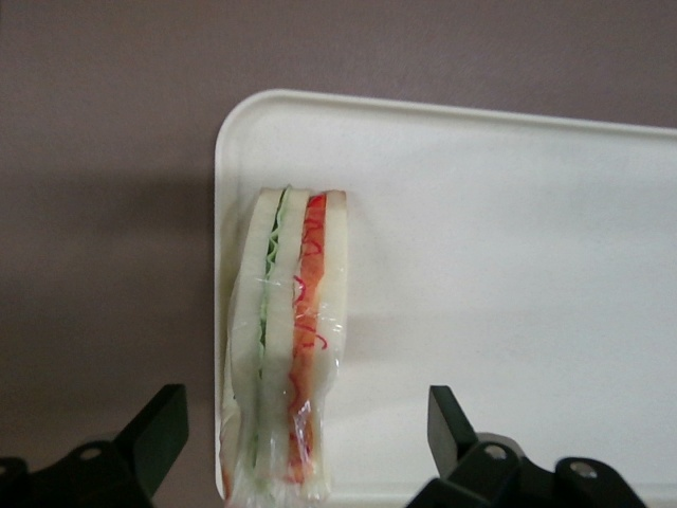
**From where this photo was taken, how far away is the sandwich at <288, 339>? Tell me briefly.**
Estimated at 6.9in.

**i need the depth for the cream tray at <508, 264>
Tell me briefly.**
9.7in or so.

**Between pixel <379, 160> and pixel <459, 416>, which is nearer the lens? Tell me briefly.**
Pixel <459, 416>, by the look of it.

